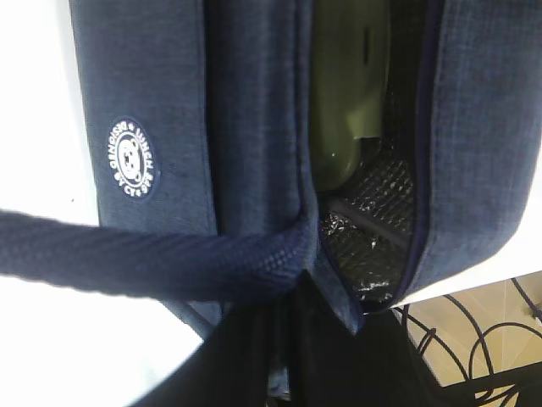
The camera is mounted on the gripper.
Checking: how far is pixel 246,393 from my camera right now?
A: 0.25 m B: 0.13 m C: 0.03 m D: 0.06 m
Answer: D
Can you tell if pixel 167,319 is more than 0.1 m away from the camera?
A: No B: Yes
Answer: B
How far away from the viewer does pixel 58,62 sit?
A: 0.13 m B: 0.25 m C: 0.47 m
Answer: B
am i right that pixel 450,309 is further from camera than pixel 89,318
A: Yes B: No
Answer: A
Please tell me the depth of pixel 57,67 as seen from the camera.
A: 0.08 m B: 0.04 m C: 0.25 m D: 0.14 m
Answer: C
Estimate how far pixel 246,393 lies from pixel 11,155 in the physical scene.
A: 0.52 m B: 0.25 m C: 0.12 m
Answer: B
